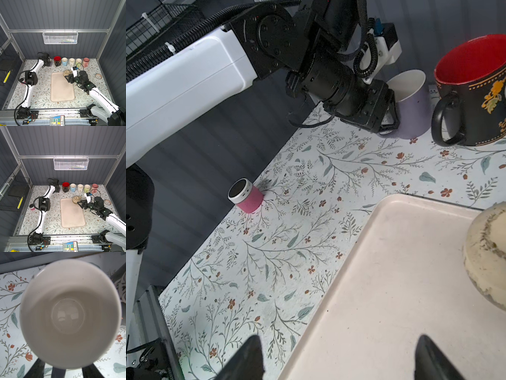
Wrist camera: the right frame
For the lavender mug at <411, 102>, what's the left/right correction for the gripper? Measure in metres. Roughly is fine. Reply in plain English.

Centering the tool tip on the lavender mug at <411, 102> calls for a sideways translation of 0.12m to the right.

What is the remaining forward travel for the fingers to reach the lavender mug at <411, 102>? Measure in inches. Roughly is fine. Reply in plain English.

Depth-wise, along the approach, the lavender mug at <411, 102> lies in front of the fingers by 15in.

